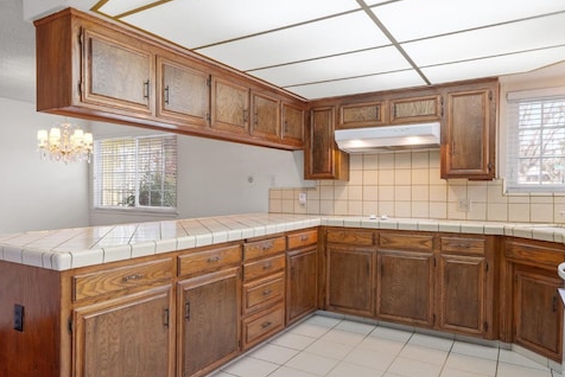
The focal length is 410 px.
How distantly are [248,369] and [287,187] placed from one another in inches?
87.4

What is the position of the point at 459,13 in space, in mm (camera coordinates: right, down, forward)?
(920, -915, 2204)

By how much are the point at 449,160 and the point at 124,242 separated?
9.39 ft

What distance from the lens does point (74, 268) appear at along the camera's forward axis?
1.66m

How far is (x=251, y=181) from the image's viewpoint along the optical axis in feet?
15.7

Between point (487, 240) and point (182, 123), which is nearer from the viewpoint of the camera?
point (182, 123)

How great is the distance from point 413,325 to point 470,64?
2127 mm

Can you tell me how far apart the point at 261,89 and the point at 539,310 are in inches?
106

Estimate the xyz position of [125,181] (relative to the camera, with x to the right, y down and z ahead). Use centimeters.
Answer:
(-248, -10, 621)

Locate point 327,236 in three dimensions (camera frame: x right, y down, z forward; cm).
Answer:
(41, 45, 386)

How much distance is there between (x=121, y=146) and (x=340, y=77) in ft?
13.7

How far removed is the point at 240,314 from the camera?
9.21 feet

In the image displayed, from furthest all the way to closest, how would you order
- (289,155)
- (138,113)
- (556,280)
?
(289,155)
(556,280)
(138,113)

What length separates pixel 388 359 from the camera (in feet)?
9.74

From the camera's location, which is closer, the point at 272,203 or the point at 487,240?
the point at 487,240

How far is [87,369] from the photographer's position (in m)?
1.73

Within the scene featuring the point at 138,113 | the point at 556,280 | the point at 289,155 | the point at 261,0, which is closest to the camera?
the point at 261,0

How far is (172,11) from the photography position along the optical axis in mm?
2075

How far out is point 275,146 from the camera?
13.2 feet

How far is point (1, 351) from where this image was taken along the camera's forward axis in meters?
1.83

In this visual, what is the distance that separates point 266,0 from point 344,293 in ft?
8.80

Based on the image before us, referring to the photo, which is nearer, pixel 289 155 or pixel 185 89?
pixel 185 89

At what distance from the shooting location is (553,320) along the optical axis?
2.87 meters
